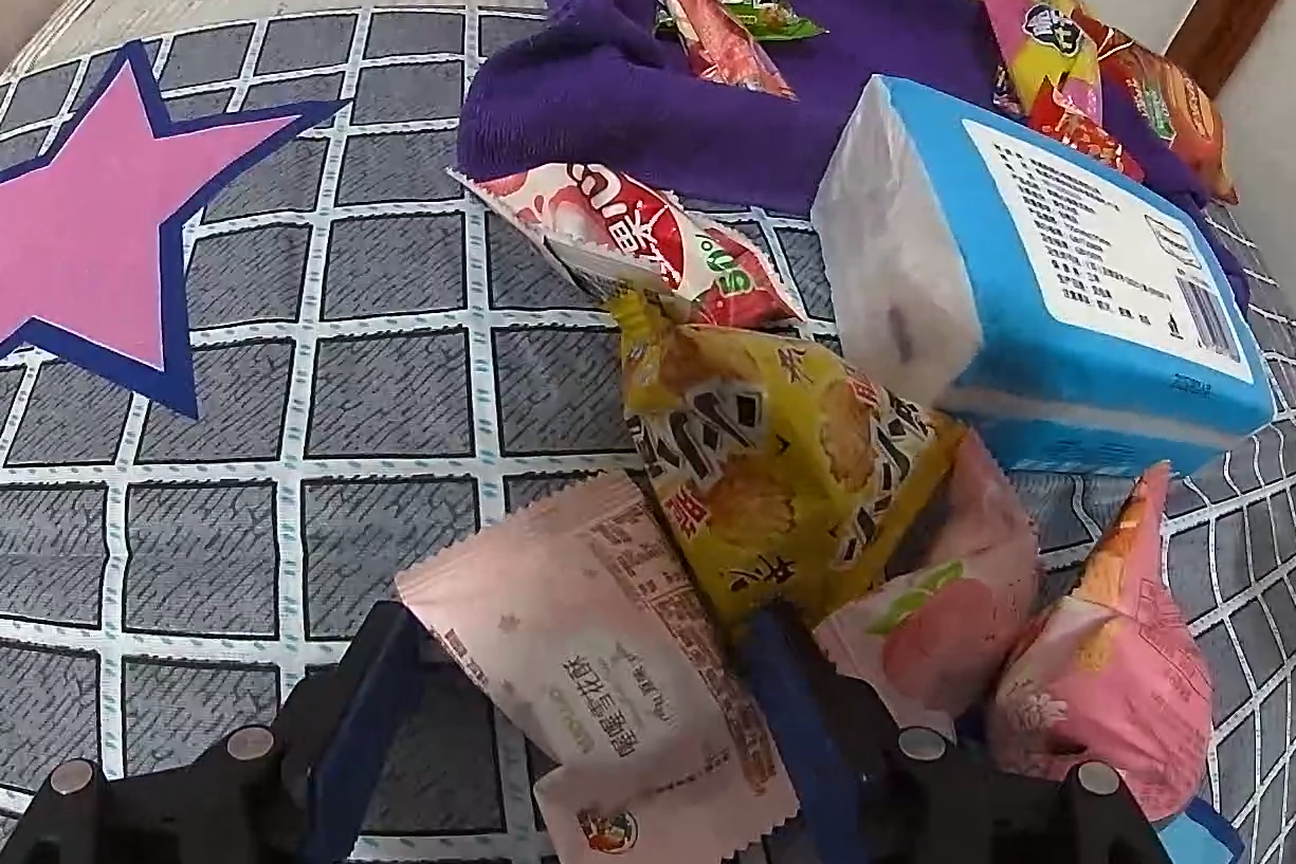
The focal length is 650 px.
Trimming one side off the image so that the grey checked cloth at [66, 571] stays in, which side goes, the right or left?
right
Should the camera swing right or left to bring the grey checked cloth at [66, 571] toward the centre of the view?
left
